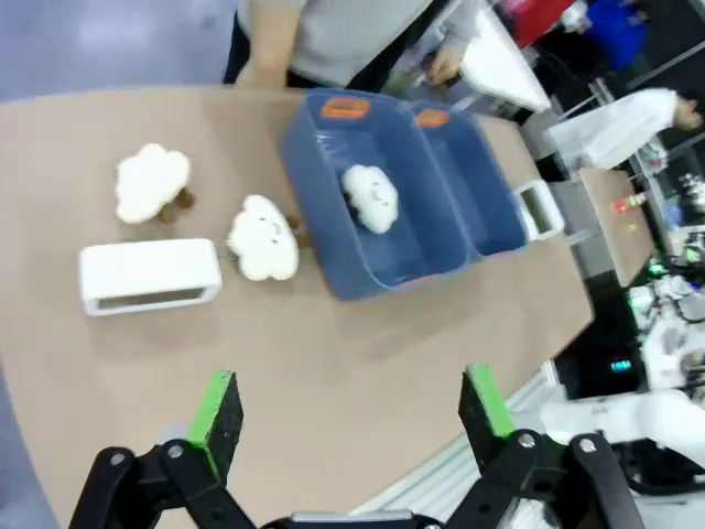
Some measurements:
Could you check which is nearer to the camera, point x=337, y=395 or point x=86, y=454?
Comparing how far point x=337, y=395 and point x=86, y=454 are from the camera, the nearer is point x=86, y=454.
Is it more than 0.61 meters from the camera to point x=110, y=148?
No.
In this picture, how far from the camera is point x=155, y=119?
The estimated depth of point x=155, y=119 from the camera is 0.444 meters.
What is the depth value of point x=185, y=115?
The camera sees point x=185, y=115 at a depth of 0.469 meters.
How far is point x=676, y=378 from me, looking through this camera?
Looking through the camera, point x=676, y=378 is about 1.677 meters away.
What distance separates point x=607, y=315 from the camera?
In this image, the depth of point x=607, y=315 is roughly 1.724 meters.
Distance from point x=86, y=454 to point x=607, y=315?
Straight-line distance, point x=607, y=315 to point x=86, y=454: 2.106 meters.
